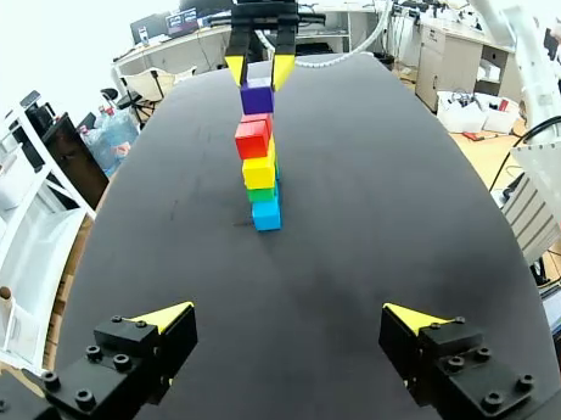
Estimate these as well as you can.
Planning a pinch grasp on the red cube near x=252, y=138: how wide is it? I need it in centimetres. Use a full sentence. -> A grasp on the red cube near x=252, y=138 requires a jaw opening of about 3.4 centimetres.
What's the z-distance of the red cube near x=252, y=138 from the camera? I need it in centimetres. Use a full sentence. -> The estimated depth of the red cube near x=252, y=138 from the camera is 25.2 centimetres.
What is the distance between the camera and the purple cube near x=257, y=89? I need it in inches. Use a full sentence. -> The distance between the lens and the purple cube near x=257, y=89 is 9.0 inches.
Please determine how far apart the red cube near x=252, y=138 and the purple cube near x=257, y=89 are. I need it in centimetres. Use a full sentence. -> In the real scene, the red cube near x=252, y=138 and the purple cube near x=257, y=89 are separated by 5.0 centimetres, point to point.
